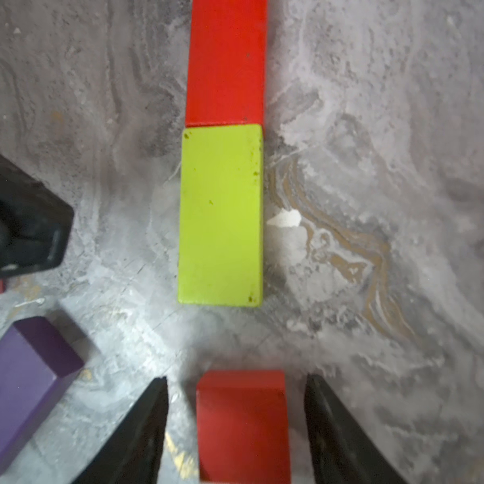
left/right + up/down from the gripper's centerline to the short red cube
0 millimetres to the right, then 1 millimetre down

